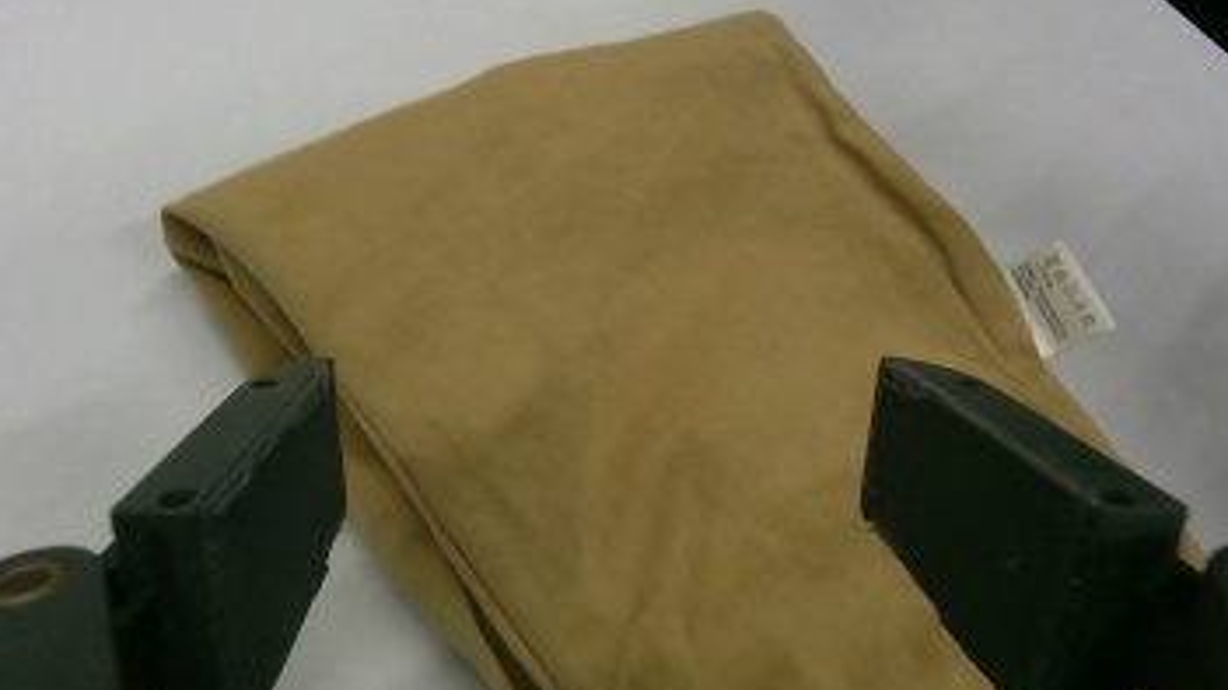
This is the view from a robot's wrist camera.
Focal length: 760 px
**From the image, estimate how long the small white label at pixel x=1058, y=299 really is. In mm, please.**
24

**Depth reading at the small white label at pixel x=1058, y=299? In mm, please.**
189

